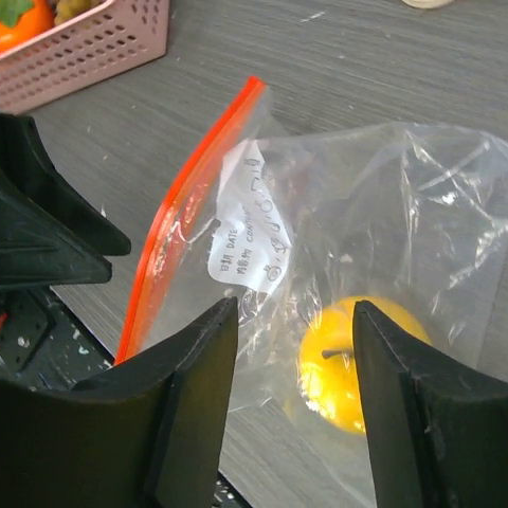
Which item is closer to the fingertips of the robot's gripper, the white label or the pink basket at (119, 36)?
The white label
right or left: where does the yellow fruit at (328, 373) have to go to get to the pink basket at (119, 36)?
Left
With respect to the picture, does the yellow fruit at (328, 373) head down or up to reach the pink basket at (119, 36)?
Up
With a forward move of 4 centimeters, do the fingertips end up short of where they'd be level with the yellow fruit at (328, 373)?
No
